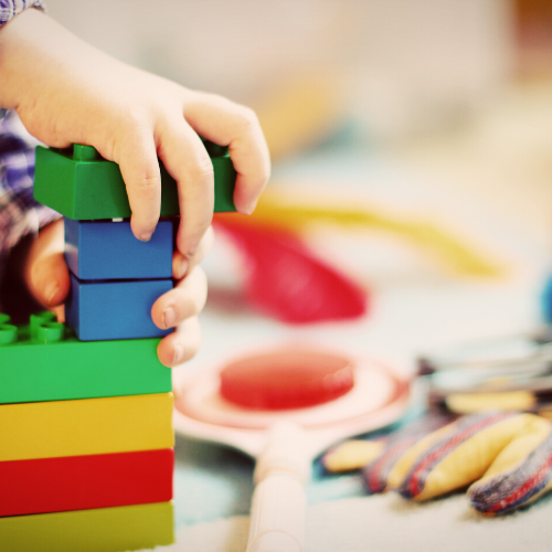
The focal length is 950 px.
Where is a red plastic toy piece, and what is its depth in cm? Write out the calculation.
Pixel: (292, 276)
Opposite edges: (214, 221), (357, 317)
Size in pixels = sqrt((357 - 214)^2 + (317 - 221)^2) = 172 px
True size ≈ 10.7 cm
Depth = focal length * true size / size in pixels = 950 * 10.7 / 172 = 59.1 cm
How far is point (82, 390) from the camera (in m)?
0.33
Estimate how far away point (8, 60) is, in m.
0.34
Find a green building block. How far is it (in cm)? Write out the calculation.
Pixel: (107, 188)
Opposite edges: (34, 183), (233, 186)
Size in pixels = sqrt((233 - 34)^2 + (186 - 183)^2) = 199 px
True size ≈ 6.6 cm
Depth = focal length * true size / size in pixels = 950 * 6.6 / 199 = 31.5 cm
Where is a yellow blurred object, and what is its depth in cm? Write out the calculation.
Pixel: (378, 221)
Opposite edges: (261, 199), (503, 267)
Size in pixels = sqrt((503 - 261)^2 + (267 - 199)^2) = 251 px
True size ≈ 16.5 cm
Depth = focal length * true size / size in pixels = 950 * 16.5 / 251 = 62.5 cm
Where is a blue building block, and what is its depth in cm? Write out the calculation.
Pixel: (117, 251)
Opposite edges: (65, 246), (171, 255)
Size in pixels = sqrt((171 - 65)^2 + (255 - 246)^2) = 106 px
True size ≈ 3.6 cm
Depth = focal length * true size / size in pixels = 950 * 3.6 / 106 = 32.3 cm
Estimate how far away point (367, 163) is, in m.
0.65
